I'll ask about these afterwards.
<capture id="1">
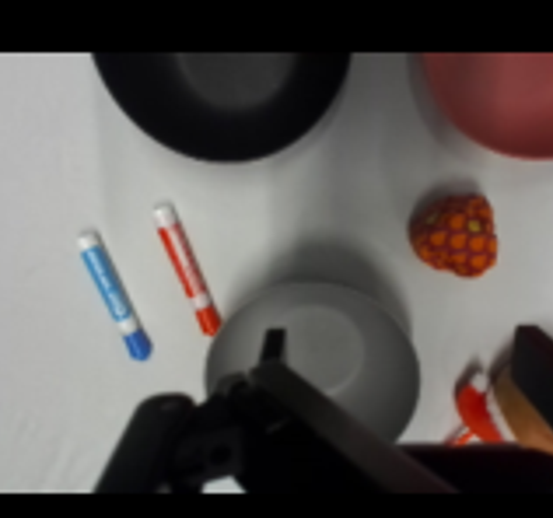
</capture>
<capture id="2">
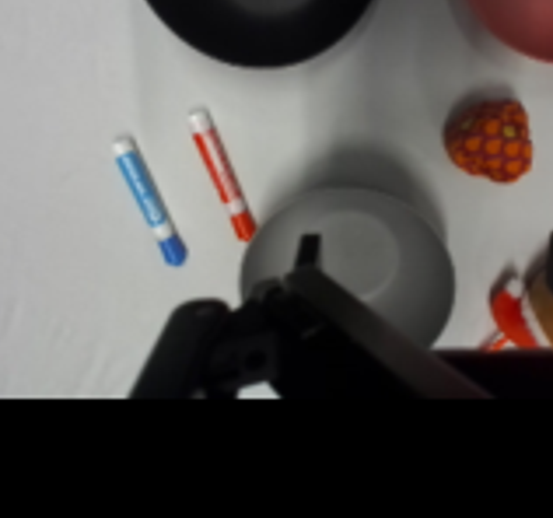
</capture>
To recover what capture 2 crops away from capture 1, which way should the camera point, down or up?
up
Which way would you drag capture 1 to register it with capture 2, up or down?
up
